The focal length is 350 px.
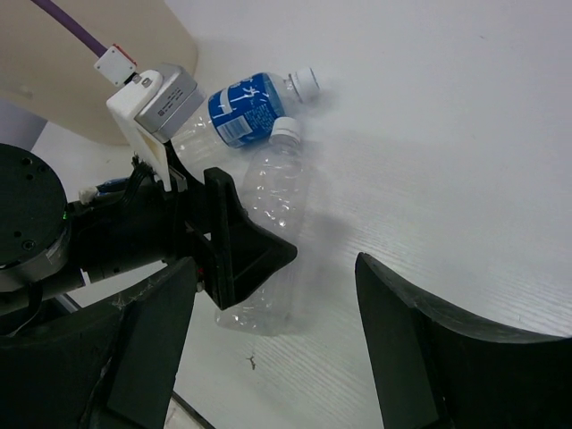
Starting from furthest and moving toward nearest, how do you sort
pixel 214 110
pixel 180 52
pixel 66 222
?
pixel 180 52, pixel 214 110, pixel 66 222

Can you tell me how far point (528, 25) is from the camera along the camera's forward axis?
328mm

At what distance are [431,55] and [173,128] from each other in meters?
0.28

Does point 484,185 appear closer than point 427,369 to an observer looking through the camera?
No

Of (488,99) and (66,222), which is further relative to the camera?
(488,99)

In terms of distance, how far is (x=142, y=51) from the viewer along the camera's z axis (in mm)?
414

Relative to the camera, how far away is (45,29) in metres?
0.32

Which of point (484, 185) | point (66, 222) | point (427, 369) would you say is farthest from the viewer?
point (484, 185)

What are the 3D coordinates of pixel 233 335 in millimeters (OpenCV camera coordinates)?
(-55, 120, 357)

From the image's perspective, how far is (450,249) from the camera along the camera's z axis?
0.979 ft

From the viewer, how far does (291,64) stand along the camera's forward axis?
43.1 cm

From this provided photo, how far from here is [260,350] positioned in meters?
0.34

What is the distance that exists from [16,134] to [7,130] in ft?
0.05

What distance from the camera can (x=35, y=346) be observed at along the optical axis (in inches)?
2.27

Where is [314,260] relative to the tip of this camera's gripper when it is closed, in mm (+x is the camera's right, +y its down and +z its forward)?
(31, 23, 196)

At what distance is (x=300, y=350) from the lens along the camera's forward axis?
0.33 metres

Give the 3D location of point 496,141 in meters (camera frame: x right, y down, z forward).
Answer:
(0.184, -0.067, 0.309)

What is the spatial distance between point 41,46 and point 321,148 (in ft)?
0.93

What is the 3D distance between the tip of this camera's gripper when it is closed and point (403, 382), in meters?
0.07

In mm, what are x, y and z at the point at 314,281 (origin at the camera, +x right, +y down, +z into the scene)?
(25, 61, 339)

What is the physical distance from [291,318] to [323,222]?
0.320 ft

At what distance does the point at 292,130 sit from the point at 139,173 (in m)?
0.18

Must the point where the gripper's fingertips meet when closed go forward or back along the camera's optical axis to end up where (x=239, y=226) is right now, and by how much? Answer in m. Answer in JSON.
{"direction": "forward", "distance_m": 0.092}

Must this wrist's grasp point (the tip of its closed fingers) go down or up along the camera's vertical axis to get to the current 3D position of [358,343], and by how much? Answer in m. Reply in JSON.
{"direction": "down", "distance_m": 0.091}

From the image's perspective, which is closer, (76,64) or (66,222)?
(66,222)

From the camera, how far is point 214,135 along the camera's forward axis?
447 millimetres

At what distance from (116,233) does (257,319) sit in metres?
0.18
